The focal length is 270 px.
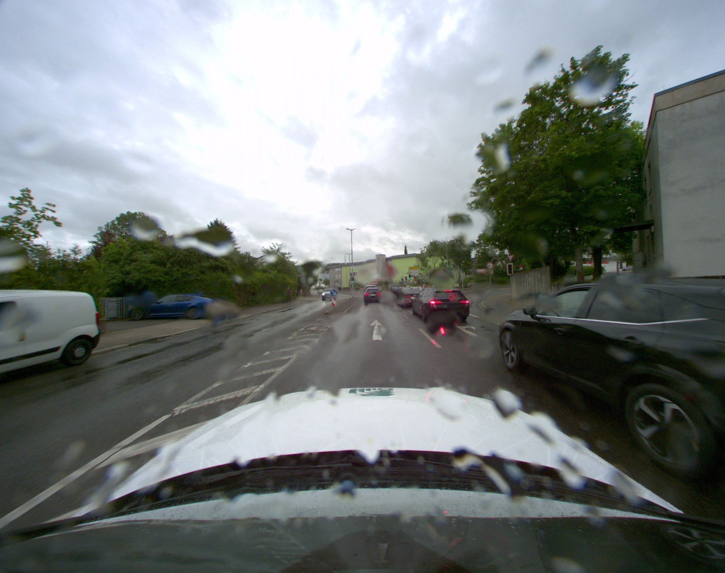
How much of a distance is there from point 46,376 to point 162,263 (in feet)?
47.5

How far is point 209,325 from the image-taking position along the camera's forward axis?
12.8 metres

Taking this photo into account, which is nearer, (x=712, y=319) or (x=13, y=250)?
(x=712, y=319)

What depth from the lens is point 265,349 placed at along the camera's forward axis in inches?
271

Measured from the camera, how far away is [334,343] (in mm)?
7392

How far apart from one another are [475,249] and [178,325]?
66961 millimetres

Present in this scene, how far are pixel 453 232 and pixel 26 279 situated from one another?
6858 centimetres

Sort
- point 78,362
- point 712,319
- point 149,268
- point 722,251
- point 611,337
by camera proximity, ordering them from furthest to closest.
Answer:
point 149,268
point 722,251
point 78,362
point 611,337
point 712,319

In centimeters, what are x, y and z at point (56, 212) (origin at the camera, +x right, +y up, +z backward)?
(-1214, 280, -1057)

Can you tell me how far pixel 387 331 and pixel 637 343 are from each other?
6786 millimetres

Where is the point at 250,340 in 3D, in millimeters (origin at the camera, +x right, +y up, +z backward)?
(-3620, -1679, -8378)

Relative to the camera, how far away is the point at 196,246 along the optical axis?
64.9 ft

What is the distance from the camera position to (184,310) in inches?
585

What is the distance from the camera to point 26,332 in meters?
5.29

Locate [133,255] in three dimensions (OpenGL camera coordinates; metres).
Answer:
(-14.62, 1.81, -16.97)

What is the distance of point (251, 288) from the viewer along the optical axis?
23.3 metres

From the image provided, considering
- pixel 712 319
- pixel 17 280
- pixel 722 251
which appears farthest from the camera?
pixel 722 251

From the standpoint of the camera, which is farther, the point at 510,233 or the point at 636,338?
the point at 510,233

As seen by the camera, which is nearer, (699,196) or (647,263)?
(699,196)

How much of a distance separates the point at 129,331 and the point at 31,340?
19.8ft

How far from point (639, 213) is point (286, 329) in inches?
1112

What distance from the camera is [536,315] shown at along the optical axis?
4083 mm

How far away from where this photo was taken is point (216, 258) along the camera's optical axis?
66.6 ft
